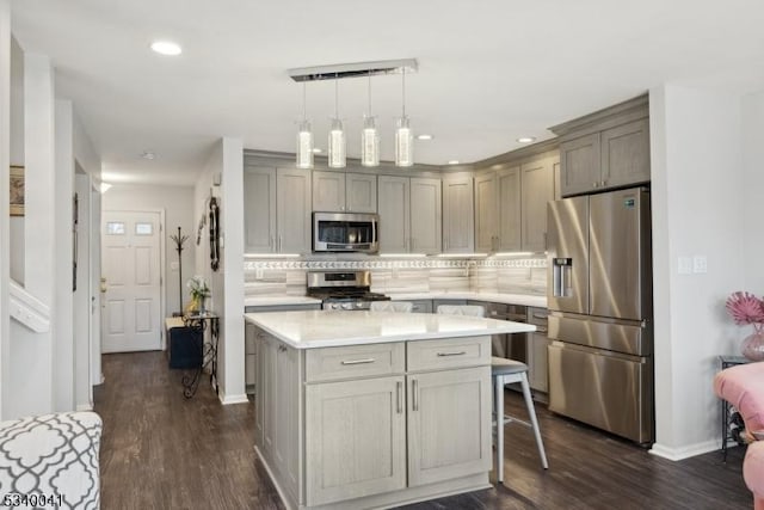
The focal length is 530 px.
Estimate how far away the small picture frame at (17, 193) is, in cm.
320.5
